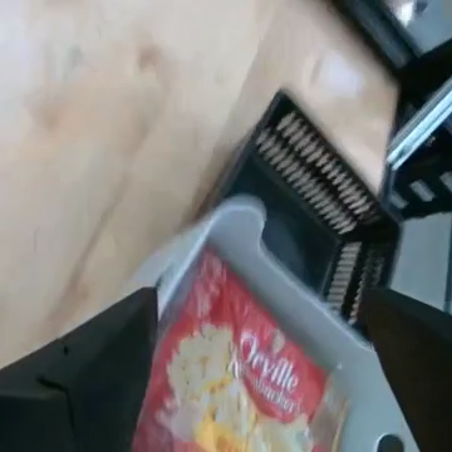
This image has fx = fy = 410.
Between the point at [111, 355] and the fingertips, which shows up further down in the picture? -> the point at [111, 355]
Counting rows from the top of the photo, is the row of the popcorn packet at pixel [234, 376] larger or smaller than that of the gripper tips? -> larger
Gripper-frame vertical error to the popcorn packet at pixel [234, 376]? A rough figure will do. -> 4 inches down
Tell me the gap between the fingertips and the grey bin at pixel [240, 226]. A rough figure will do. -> ~4 inches
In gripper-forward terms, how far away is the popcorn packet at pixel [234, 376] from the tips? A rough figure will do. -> ~3 inches
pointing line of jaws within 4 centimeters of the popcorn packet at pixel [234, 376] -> no
